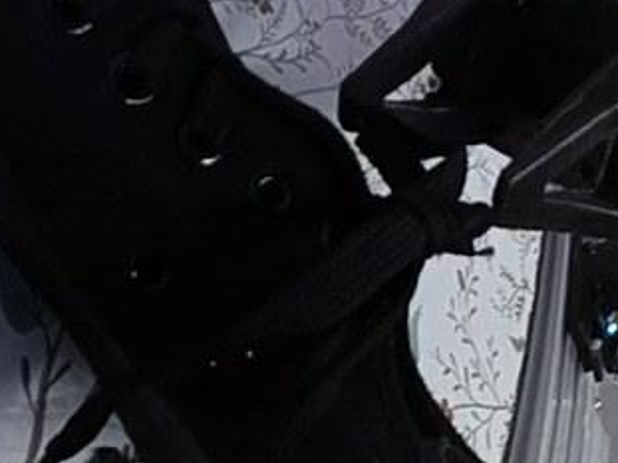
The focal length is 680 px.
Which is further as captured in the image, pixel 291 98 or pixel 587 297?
pixel 587 297

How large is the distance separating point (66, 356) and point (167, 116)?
0.057 metres

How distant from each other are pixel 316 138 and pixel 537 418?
0.997 feet

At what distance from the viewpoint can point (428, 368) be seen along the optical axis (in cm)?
27.5

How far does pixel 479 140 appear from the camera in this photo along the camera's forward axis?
0.223m

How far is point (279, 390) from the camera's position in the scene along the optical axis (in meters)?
0.125

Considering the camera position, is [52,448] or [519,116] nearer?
[52,448]

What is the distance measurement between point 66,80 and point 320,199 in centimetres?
5.4

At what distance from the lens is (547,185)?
168 mm

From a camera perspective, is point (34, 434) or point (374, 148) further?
point (374, 148)

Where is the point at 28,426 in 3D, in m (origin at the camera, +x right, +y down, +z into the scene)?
(-0.055, 0.041, 0.125)

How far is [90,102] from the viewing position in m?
0.113

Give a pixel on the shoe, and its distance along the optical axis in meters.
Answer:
(84, 66), 0.112 meters

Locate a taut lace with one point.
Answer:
(340, 267)

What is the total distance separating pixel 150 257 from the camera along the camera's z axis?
0.121 meters

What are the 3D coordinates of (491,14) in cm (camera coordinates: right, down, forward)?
(5.8, -6.6, 19.9)

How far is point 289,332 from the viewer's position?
0.121 metres

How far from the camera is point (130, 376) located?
12.7 centimetres
